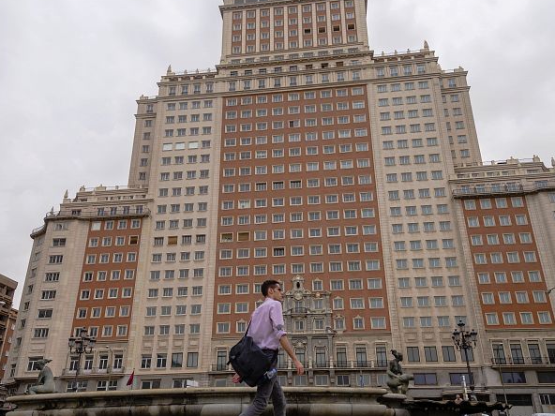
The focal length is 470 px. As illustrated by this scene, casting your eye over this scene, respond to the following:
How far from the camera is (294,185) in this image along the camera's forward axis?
65925 mm

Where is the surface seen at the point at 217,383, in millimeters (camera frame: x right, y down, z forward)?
(-7075, 20528, 54320)

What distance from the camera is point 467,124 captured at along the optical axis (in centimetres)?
7359

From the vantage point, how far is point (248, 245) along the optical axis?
6270 centimetres

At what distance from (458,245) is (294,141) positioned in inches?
1059

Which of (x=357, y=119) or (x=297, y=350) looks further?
(x=357, y=119)

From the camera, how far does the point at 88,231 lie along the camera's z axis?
65613mm

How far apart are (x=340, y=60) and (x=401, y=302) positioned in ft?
131

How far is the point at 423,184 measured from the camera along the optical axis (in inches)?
2503

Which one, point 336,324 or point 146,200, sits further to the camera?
point 146,200

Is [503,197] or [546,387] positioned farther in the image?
[503,197]

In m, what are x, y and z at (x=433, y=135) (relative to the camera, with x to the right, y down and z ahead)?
(21.98, -10.23, 66.51)

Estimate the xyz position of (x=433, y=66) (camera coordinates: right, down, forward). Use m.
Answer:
(23.70, -21.56, 72.01)

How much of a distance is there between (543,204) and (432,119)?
18656mm

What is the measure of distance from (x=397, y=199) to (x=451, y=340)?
1938 centimetres

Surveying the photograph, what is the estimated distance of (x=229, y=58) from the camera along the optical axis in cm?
7917

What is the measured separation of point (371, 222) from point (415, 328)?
14.6 m

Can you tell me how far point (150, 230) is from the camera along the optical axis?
214 feet

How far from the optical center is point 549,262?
2212 inches

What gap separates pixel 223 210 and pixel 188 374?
22.2 m

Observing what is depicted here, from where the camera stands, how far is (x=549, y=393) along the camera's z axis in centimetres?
5040
